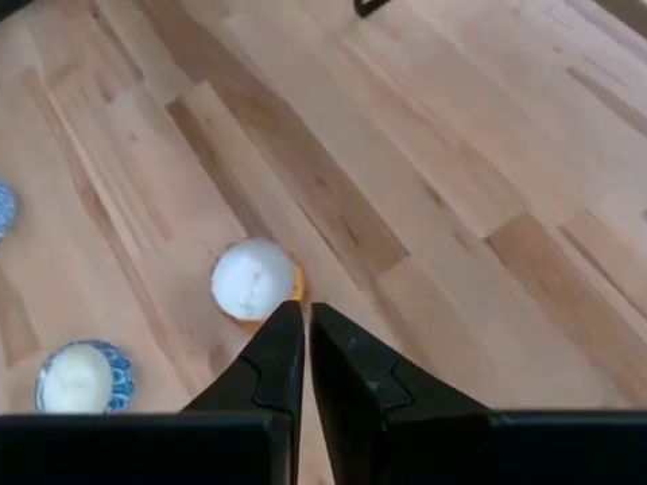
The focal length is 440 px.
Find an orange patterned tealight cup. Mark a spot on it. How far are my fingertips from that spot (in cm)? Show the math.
Where the fingertips would meet: pixel (311, 317), depth ≈ 10.9 cm
Orange patterned tealight cup: pixel (256, 276), depth ≈ 28.7 cm
Ahead = object depth - fingertip depth = 28.7 - 10.9 = 17.8 cm
Right of the fingertips ≈ -1.9 cm
Down from the fingertips ≈ 0.3 cm
Distance = √(ahead² + right² + down²) = √(17.8² + (-1.9)² + 0.3²) = 17.9 cm
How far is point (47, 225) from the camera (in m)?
0.37
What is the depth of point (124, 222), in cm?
35.6
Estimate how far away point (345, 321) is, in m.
0.09
